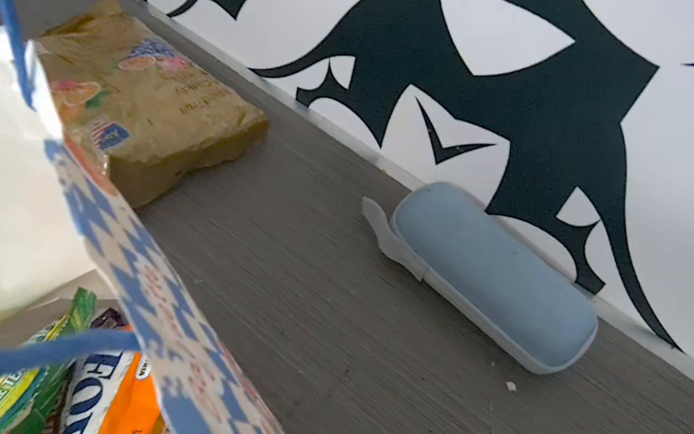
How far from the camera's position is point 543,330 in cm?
41.4

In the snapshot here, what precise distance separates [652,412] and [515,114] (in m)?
0.242

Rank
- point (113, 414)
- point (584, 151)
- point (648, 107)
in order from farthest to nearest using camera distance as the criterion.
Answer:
point (584, 151) → point (648, 107) → point (113, 414)

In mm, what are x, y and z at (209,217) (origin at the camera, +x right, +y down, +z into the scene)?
(-131, 1, 483)

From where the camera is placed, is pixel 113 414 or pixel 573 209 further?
pixel 573 209

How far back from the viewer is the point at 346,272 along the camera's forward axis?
46.7cm

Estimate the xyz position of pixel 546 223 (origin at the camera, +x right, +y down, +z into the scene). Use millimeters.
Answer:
(178, 7, 517)

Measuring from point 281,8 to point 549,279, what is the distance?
37.6 cm

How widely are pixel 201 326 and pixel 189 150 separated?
1.232ft

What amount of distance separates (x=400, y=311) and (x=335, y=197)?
0.126 meters

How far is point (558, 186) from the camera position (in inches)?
19.42

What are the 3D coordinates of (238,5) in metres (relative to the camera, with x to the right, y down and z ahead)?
(-0.132, -0.230, 0.621)

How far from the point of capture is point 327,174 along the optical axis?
536 mm

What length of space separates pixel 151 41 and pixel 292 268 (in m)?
0.270

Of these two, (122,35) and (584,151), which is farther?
(122,35)

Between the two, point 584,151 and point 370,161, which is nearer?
point 584,151

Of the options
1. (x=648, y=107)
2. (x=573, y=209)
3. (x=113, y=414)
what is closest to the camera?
(x=113, y=414)

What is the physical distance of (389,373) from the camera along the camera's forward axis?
416mm

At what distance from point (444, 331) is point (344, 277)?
0.301ft

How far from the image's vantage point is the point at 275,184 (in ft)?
1.696

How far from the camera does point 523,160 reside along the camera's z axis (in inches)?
19.73

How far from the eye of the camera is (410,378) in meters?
0.417

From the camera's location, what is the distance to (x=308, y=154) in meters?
0.549
